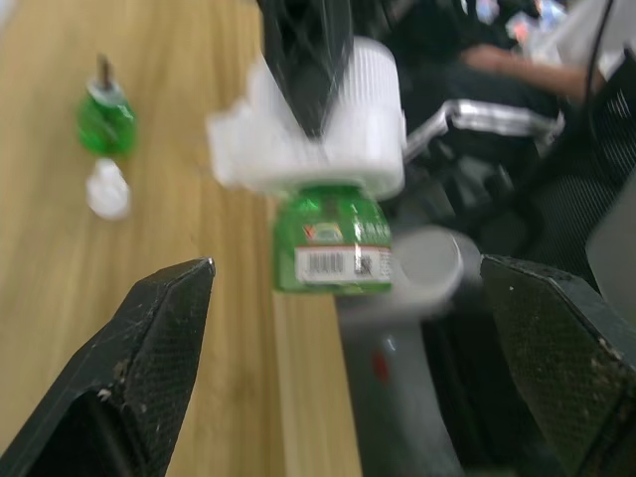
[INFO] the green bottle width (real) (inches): 1.6
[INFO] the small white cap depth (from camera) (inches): 11.0
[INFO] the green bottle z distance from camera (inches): 5.0
